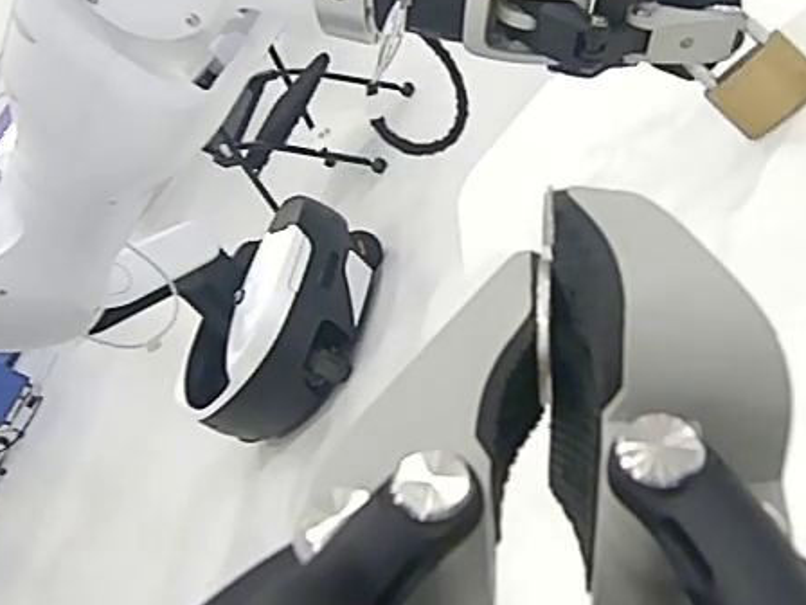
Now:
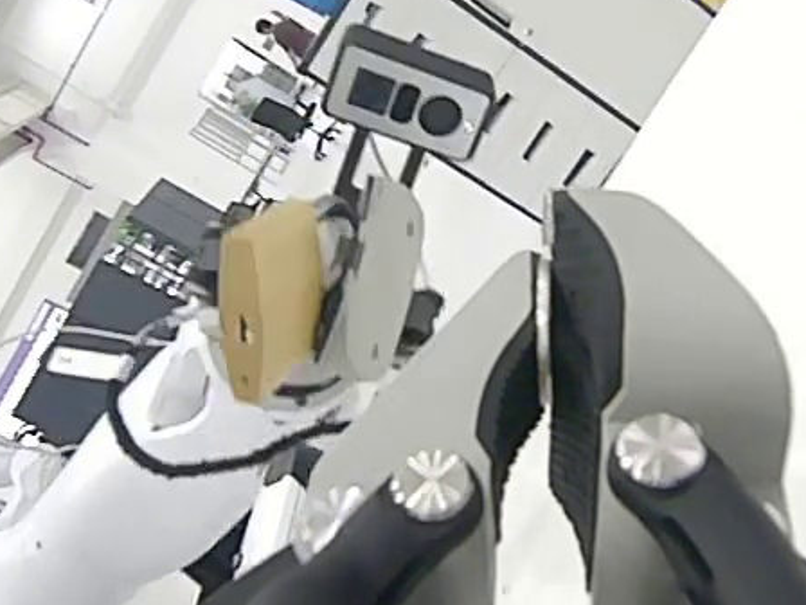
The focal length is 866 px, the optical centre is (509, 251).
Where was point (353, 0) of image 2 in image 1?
out of view
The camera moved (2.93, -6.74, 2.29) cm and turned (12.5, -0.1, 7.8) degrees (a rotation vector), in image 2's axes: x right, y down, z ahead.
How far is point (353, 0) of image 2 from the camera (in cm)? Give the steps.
In image 1: out of view, so can't triangulate
Depth by eye ≈ 193.9 cm
